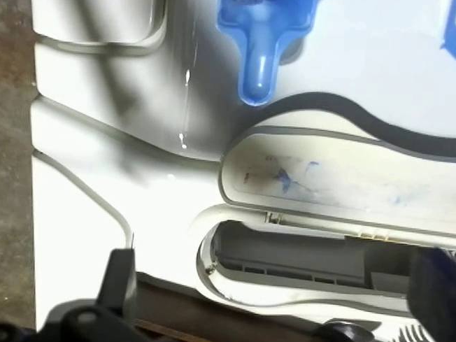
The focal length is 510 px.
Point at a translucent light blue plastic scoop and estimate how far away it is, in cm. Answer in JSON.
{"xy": [264, 16], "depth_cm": 32.7}
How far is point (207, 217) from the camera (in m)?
0.466
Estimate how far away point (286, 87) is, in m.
0.403
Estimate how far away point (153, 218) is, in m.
0.496
